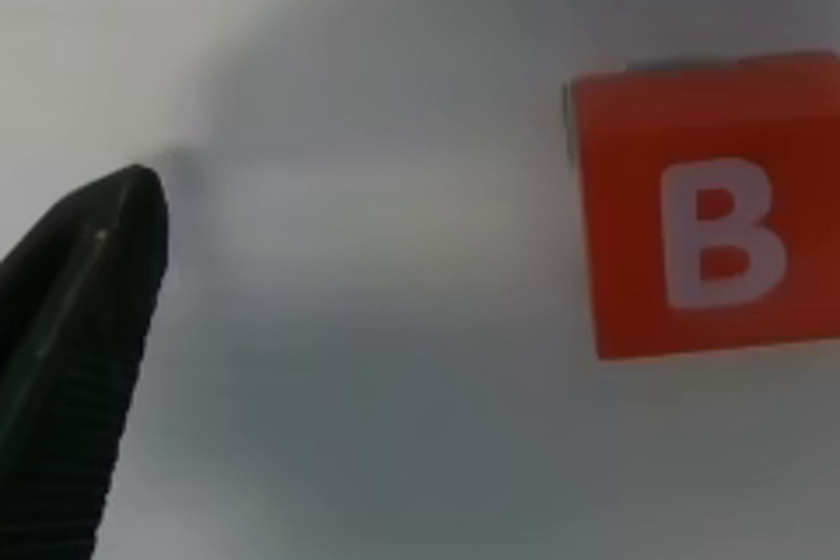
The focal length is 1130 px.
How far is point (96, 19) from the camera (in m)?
0.124
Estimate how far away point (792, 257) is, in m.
0.120
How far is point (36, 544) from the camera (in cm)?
9.0
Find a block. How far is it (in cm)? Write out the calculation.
Location: (719, 145)
Edges: (714, 65), (742, 344)
Apparent size = sqrt((742 - 714)**2 + (344 - 65)**2) = 280 px
True size ~ 3.1 cm
Depth = focal length * true size / apparent size = 1130 * 3.1 / 280 = 12.5 cm
